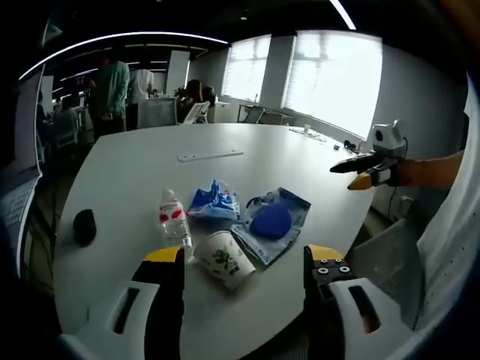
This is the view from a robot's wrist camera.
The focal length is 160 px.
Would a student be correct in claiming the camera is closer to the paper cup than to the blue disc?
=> Yes.
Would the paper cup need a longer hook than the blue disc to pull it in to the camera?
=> No.
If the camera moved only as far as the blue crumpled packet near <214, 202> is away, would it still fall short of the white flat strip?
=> Yes.
